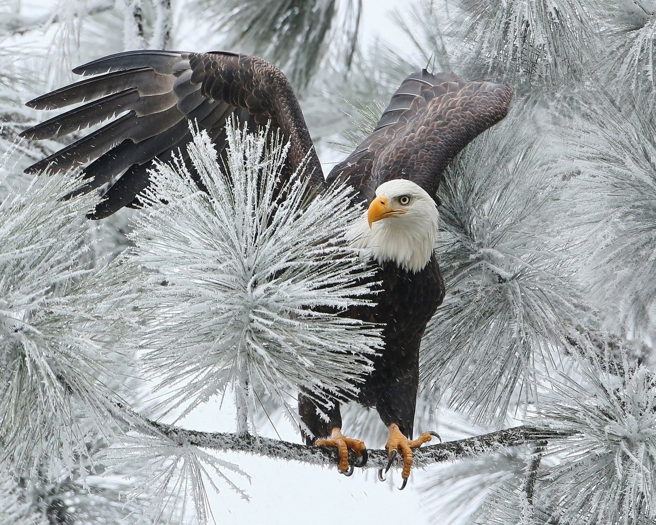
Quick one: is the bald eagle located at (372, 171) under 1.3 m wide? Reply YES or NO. YES
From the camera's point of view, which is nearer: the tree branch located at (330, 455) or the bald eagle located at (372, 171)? the tree branch
